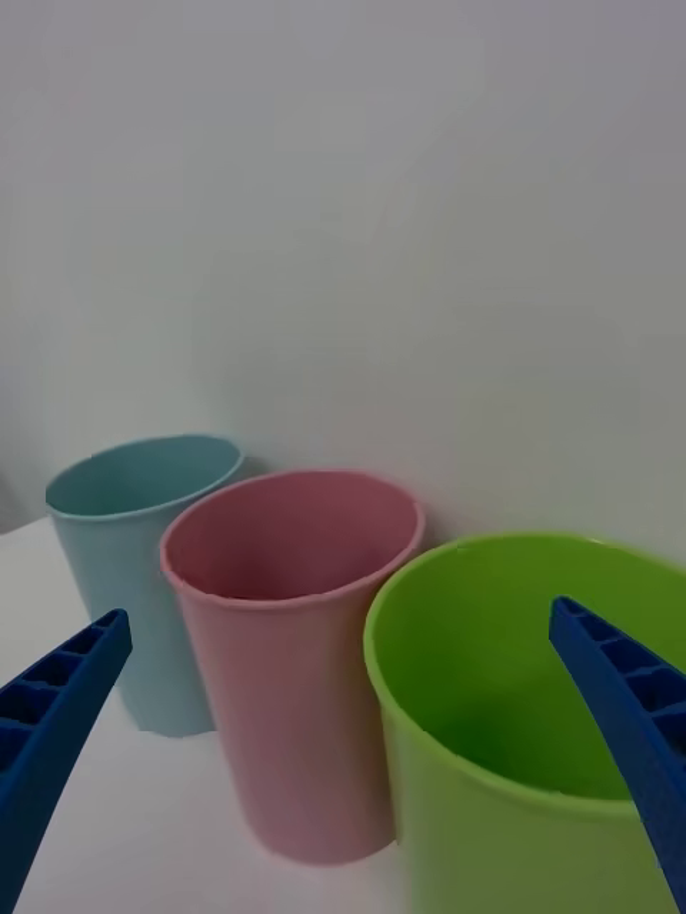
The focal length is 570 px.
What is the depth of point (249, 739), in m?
0.338
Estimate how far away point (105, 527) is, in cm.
39.1
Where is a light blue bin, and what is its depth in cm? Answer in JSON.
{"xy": [110, 521], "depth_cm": 38.9}
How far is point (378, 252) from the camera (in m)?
0.356
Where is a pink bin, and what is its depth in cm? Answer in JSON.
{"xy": [286, 620], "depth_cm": 28.4}
